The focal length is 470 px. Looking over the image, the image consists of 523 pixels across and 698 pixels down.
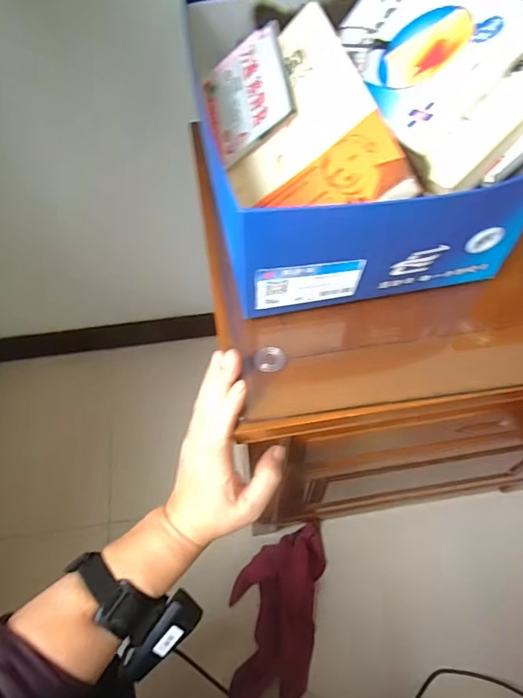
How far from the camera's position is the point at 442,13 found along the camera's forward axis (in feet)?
1.172

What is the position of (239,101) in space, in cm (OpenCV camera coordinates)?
(-2.0, -22.6, 43.0)

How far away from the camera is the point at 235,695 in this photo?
0.662 metres

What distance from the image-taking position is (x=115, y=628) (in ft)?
1.183

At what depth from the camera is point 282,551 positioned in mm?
725

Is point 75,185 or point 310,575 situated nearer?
point 310,575

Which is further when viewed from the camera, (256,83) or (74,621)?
(256,83)

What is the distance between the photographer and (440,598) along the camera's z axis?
2.881ft

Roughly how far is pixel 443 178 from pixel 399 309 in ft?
0.456

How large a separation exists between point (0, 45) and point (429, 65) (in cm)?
63.4

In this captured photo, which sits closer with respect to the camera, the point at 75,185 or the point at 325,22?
the point at 325,22

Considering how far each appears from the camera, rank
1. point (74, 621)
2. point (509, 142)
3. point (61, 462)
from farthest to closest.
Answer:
point (61, 462)
point (74, 621)
point (509, 142)

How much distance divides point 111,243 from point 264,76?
590mm

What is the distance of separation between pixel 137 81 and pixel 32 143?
0.717ft

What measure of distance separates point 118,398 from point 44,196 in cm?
37.6

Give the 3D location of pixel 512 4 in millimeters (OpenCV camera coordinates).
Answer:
(175, -240, 327)

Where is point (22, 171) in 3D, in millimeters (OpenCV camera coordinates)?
(-390, -289, 765)

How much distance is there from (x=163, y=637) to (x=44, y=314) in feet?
2.171

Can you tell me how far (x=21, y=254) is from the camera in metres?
0.808

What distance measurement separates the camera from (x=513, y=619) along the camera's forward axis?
0.787 m

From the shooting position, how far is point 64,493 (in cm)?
81.1

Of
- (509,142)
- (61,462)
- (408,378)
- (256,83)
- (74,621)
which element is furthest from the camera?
(61,462)

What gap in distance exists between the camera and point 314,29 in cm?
38.6
